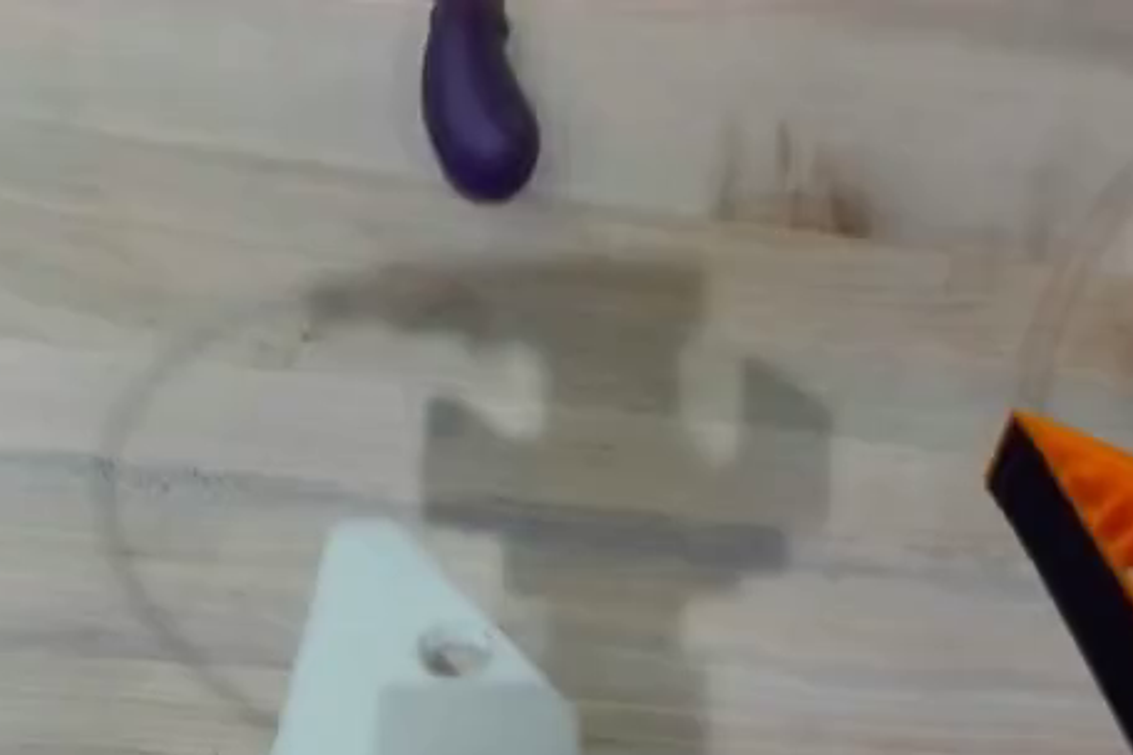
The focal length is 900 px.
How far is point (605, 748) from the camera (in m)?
0.427
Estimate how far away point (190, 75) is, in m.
0.408
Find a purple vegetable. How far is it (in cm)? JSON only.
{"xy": [480, 115], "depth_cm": 37.1}
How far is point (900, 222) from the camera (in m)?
0.436
